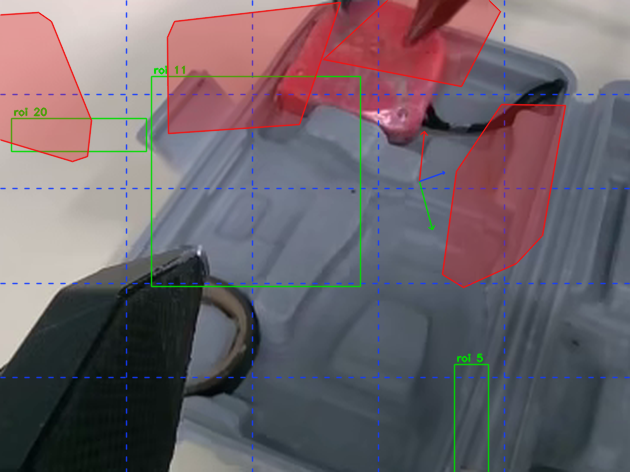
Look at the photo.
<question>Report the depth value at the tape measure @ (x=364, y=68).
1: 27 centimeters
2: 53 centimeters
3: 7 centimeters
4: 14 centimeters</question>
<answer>1</answer>
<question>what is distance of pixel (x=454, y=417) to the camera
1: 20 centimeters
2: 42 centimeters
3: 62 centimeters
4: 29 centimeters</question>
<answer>1</answer>
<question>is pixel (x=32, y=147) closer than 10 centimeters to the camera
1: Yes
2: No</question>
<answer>2</answer>
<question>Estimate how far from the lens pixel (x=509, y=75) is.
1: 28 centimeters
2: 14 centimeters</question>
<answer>1</answer>
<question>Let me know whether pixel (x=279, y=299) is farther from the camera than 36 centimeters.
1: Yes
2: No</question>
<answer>2</answer>
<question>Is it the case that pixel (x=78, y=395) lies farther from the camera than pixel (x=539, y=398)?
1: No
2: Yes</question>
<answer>1</answer>
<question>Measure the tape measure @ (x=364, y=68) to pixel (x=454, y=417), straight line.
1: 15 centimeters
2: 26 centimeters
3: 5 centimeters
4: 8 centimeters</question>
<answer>1</answer>
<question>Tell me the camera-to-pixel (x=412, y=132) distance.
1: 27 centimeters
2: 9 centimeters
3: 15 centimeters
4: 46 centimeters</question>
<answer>1</answer>
